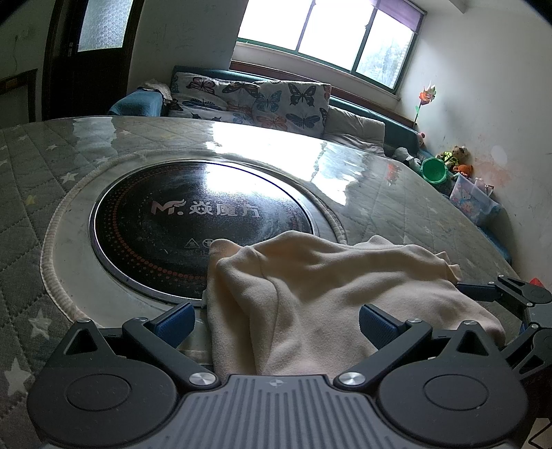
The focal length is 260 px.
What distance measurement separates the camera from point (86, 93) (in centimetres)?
143.2

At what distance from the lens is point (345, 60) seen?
2289 millimetres

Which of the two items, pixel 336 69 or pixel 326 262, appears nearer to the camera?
pixel 326 262

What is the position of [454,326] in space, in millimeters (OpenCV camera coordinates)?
(157, 73, 181)

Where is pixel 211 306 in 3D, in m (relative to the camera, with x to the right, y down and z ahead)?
(-0.042, 0.039, 0.154)

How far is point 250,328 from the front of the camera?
0.142m

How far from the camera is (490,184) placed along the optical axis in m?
1.580

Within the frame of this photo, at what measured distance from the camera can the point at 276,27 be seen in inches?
76.14

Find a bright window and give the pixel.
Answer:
(328, 35)

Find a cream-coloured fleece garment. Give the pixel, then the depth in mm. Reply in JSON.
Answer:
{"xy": [331, 287], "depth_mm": 182}

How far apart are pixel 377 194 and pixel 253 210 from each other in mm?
249

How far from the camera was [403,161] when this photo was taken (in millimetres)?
2031

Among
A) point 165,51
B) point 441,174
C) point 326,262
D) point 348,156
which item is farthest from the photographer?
point 441,174

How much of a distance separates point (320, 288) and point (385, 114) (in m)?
2.798

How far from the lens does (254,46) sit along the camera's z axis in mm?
1934

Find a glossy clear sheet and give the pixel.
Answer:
[41, 166]

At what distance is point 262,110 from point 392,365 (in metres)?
1.816

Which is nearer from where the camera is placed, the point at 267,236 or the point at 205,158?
the point at 267,236

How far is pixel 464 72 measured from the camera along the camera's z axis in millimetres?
1602

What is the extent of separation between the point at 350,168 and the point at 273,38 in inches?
98.98
